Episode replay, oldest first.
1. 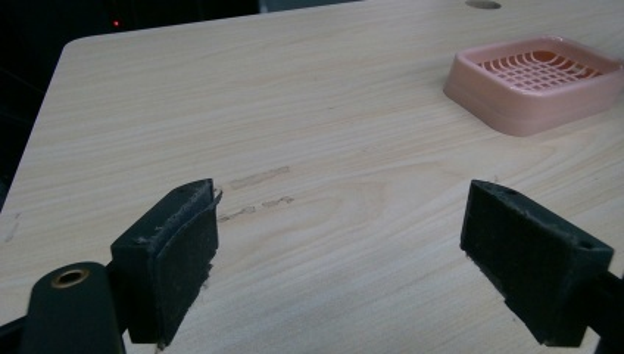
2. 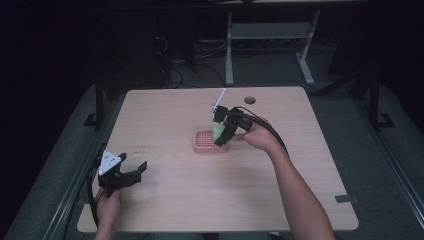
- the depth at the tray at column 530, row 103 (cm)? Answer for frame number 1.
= 22.4
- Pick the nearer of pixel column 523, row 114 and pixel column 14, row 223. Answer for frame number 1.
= pixel column 14, row 223
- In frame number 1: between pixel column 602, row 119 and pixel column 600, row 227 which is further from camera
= pixel column 602, row 119
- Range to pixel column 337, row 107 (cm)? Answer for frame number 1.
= 27.0
